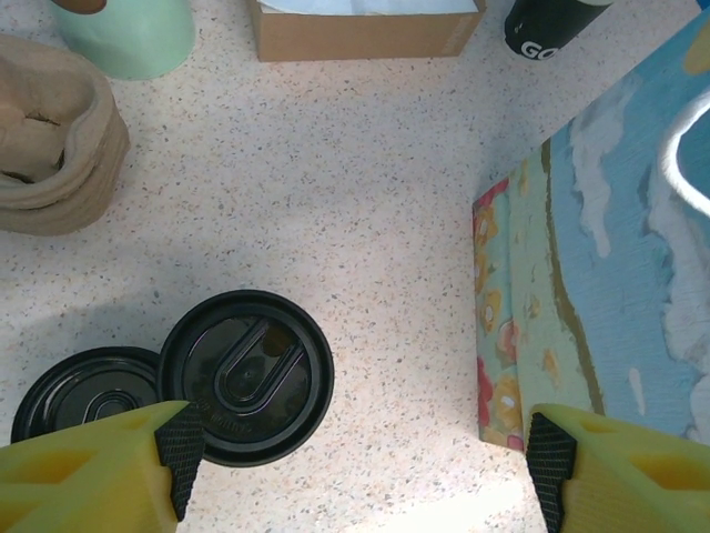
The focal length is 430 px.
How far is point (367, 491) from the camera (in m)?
0.322
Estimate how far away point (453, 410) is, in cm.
35.2
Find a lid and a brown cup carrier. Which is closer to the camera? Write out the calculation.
Lid: pixel (247, 355), depth ≈ 21.8 cm
Brown cup carrier: pixel (82, 124), depth ≈ 25.5 cm
Depths: 21.8 < 25.5
Closer: lid
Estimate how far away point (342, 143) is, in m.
0.392
